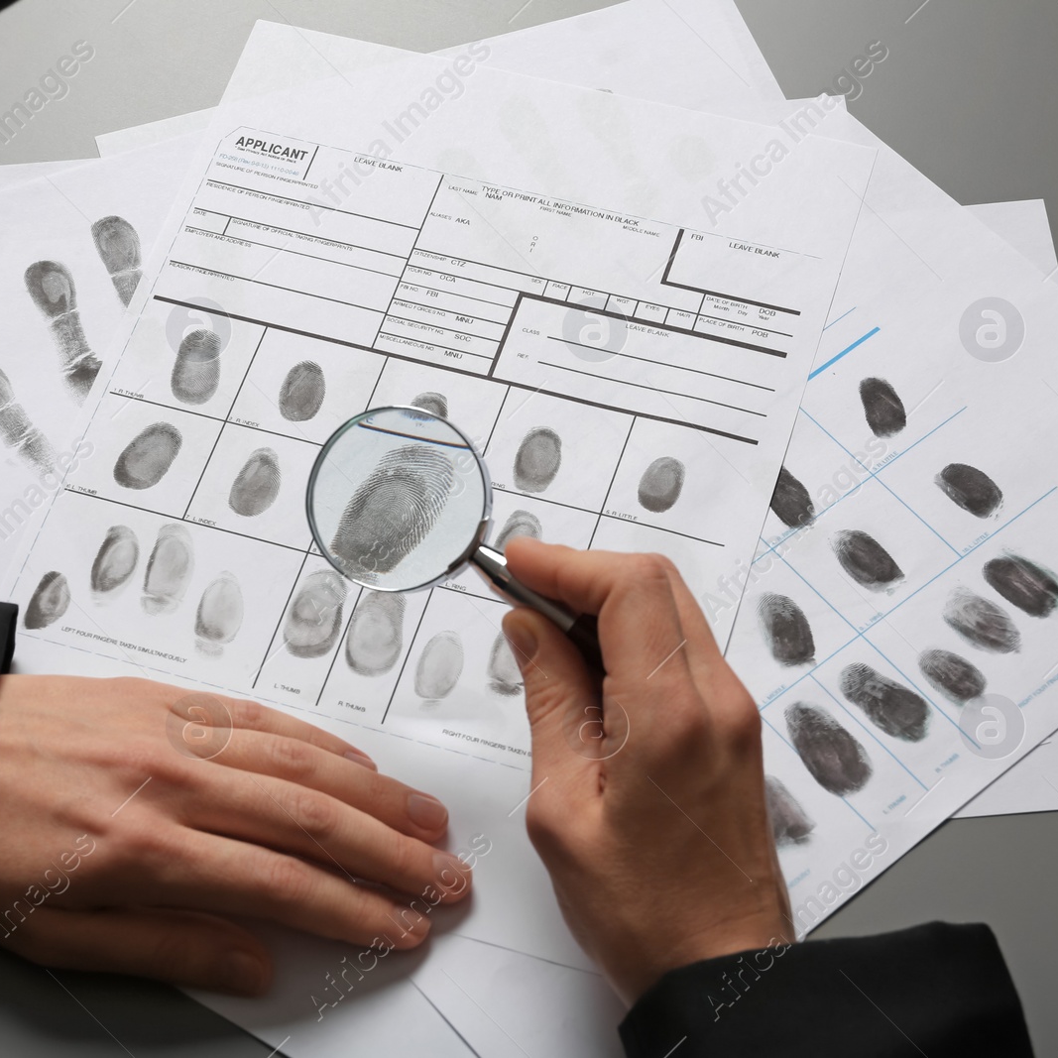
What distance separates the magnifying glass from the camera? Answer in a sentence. I'd estimate 37.6 cm.
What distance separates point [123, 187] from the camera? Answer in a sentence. I'd estimate 48.3 cm.
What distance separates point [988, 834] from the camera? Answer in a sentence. I'd estimate 39.4 cm.
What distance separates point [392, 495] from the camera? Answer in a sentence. I'd estimate 37.7 cm.
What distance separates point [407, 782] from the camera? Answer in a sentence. I'd estimate 40.4 cm.
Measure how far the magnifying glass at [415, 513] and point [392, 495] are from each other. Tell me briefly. About 0.9 cm.
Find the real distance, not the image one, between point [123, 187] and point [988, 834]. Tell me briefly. About 37.3 cm apart.
